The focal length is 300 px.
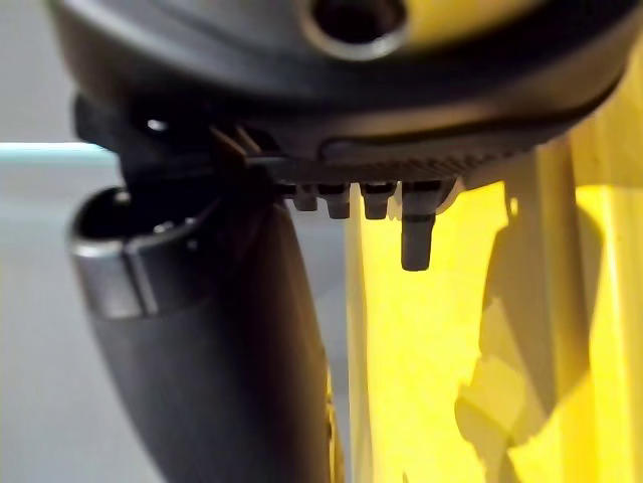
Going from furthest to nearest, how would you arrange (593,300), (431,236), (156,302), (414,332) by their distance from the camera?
1. (414,332)
2. (431,236)
3. (593,300)
4. (156,302)

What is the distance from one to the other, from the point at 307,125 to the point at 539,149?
0.060 m

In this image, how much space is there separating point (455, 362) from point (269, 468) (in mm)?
76

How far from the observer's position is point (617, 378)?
0.205 feet

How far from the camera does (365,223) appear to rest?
0.209m

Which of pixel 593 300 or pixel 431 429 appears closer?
pixel 593 300

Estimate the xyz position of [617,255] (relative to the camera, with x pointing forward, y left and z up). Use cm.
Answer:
(6.3, -6.1, -0.2)

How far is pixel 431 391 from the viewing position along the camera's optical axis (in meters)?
0.132

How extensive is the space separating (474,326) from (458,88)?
7.4 cm

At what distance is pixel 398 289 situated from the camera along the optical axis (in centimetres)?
16.3

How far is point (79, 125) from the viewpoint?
0.065m

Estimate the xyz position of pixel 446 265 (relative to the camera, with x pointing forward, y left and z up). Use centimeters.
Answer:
(11.2, -4.4, -0.7)

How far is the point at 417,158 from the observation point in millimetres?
74

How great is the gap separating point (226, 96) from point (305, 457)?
0.264 feet

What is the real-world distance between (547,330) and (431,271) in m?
0.058

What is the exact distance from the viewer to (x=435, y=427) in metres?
0.128

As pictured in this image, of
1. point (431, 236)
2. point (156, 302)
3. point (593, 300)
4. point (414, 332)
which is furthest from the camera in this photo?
point (414, 332)

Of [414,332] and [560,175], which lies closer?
[560,175]

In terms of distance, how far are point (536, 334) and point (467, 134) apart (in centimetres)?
5.4

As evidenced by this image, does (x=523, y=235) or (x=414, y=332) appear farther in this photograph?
(x=414, y=332)

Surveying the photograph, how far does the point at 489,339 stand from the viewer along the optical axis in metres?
0.095

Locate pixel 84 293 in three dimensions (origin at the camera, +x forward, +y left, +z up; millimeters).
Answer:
(45, 36, -7)

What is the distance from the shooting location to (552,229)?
7.5 cm
